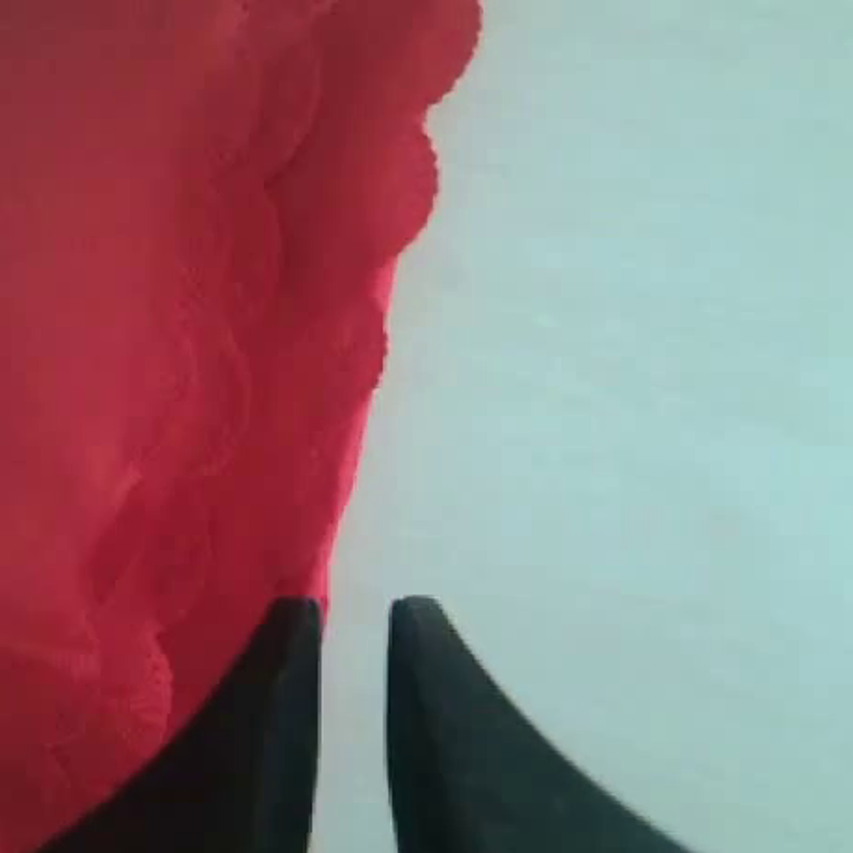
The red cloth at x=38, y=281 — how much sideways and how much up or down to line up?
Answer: 7.9 cm left, 2.3 cm up
